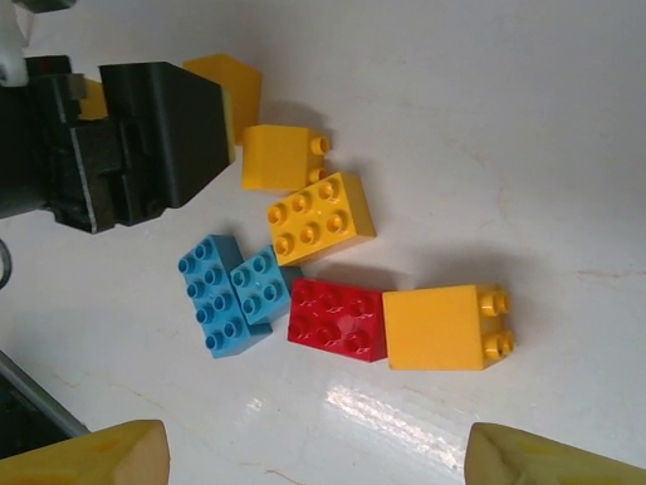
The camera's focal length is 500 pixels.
Question: Which is horizontally closer to the image's right edge, the yellow lego at (440, 328) or the blue lego at (205, 268)?
Answer: the yellow lego

Question: Would the yellow lego at (440, 328) have to move leftward in the picture to reach its centre?
Answer: yes

Question: If the photo were rotated 180 degrees, which side of the yellow brick at (326, 217) would the blue lego at (205, 268) be on, right or left?
Answer: right

